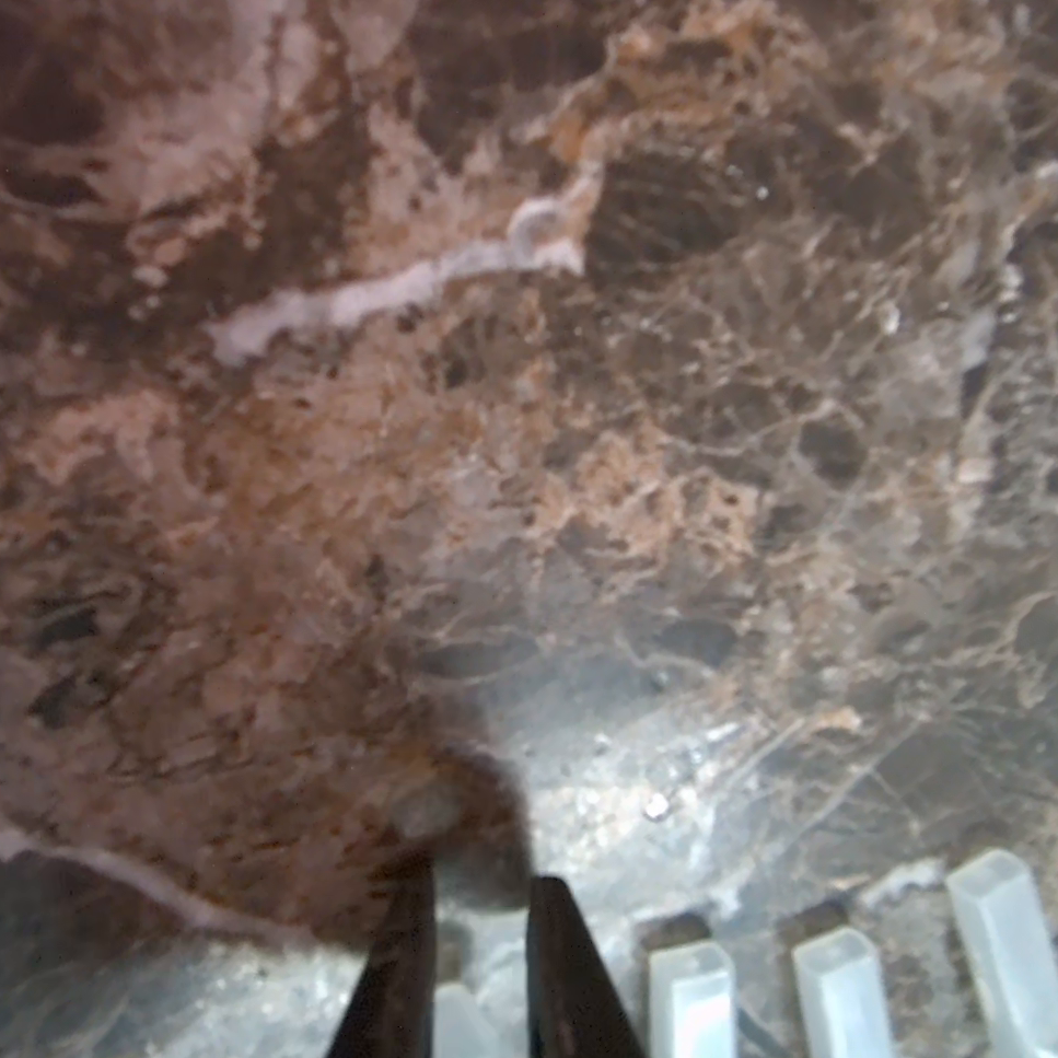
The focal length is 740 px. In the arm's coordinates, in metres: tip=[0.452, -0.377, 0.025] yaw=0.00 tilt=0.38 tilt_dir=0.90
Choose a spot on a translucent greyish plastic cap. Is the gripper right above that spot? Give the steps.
Translucent greyish plastic cap: pixel (1038, 1051)
Going straight down, the gripper lands at: (471, 899)
Gap right in the image ≈ 0.088 m
Gap up in the image ≈ -0.033 m
Image right, in the arm's axes = (cos(yaw), sin(yaw)) = (cos(0.00), sin(0.00)) = (1.000, 0.000)
Image up, in the arm's axes = (-sin(yaw), cos(yaw)) = (0.000, 1.000)
Move = gap right × image right + gap up × image up = 0.088 × (1.000, 0.000) + (-0.033) × (0.000, 1.000) = (0.088, -0.033) m
New position = tip + move = (0.452, -0.377) + (0.088, -0.033) = (0.540, -0.410) m
Distance to move = √(0.088² + (-0.033)²) = 0.094 m
Lined up (within 0.02 m)? 0.094 ≥ 0.02, so no
